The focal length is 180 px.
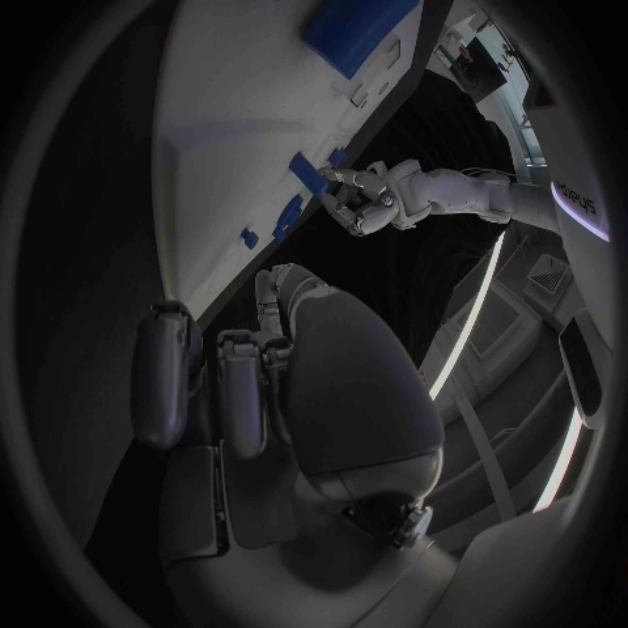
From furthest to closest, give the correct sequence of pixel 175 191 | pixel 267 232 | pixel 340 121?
pixel 267 232 > pixel 340 121 > pixel 175 191

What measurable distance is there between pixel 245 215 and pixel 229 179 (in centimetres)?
5.5

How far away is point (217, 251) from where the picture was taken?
12.4 cm

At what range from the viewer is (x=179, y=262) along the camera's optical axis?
7.8 centimetres

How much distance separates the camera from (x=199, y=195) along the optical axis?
62 millimetres

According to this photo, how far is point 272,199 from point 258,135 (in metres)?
0.104

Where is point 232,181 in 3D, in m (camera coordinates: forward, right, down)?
(0.078, -0.040, -0.056)

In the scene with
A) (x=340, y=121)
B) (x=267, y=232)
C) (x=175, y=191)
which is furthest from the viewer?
(x=267, y=232)

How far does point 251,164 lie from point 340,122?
17.5cm

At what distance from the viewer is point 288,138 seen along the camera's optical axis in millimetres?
97

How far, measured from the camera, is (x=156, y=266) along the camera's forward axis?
88 millimetres

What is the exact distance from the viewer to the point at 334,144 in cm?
22.0

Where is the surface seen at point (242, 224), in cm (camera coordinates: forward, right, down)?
(13.7, -5.7, -6.1)

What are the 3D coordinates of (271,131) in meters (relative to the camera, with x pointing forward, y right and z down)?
(0.077, -0.021, -0.081)

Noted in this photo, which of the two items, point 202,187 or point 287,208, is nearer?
point 202,187

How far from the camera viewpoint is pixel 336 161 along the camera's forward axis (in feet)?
0.803

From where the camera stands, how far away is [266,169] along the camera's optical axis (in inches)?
4.05

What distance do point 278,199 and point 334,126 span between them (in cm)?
10.6

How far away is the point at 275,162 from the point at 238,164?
0.045 metres

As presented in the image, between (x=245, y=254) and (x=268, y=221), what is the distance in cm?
5.1

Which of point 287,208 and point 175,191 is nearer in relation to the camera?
point 175,191

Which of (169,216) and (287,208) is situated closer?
(169,216)

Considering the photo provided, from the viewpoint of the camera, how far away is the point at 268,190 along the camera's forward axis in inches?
5.40
